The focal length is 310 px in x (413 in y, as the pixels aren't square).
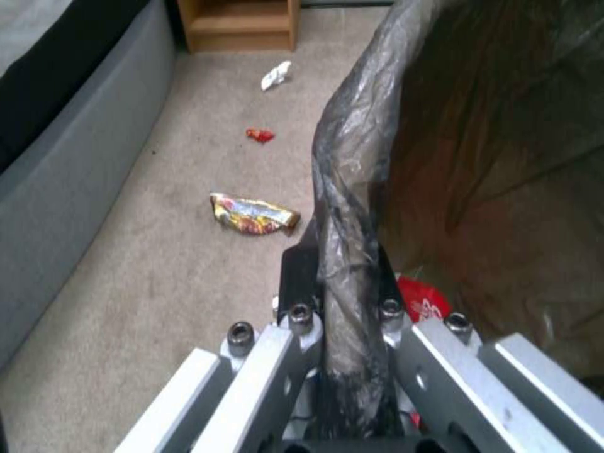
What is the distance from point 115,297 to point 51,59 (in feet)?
1.25

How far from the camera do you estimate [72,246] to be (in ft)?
2.17

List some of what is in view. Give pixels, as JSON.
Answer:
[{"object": "dark plastic liner", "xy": [352, 189]}]

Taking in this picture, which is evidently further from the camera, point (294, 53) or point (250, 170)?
point (294, 53)

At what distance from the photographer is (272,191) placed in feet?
2.52

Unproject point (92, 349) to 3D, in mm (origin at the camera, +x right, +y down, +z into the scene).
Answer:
(-392, 171, 577)

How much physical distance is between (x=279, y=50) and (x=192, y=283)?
79.0cm

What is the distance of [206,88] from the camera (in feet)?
3.40

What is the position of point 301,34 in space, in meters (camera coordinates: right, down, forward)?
(0.009, -0.577, 1.208)

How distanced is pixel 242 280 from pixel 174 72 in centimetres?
75.8

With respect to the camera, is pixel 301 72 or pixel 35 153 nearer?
pixel 35 153

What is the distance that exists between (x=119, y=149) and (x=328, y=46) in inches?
30.27

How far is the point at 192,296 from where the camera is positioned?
626mm

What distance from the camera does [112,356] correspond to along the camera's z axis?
56.9 centimetres

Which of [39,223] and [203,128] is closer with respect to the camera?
[39,223]

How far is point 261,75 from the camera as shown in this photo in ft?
3.50

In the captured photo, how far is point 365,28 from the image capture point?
3.993 ft

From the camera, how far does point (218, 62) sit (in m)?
1.12
